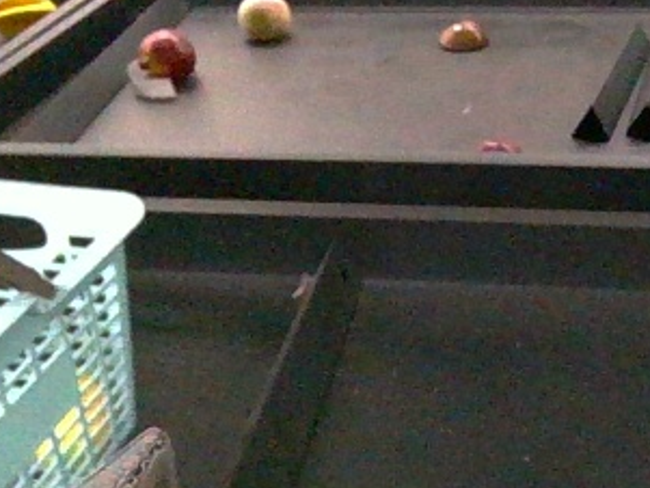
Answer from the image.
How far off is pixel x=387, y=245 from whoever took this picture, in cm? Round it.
82 centimeters.
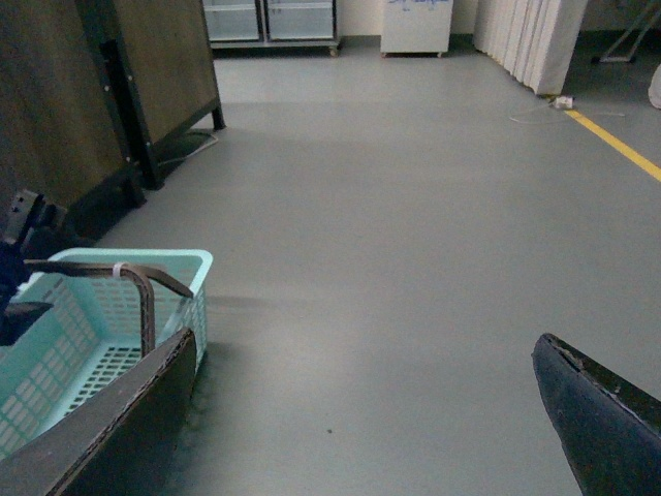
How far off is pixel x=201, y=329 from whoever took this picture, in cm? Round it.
70 centimeters.
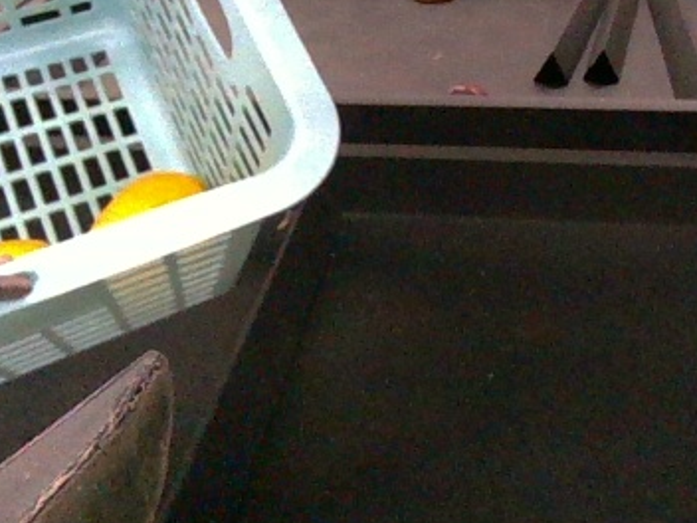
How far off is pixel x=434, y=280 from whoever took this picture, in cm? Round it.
74 centimeters.
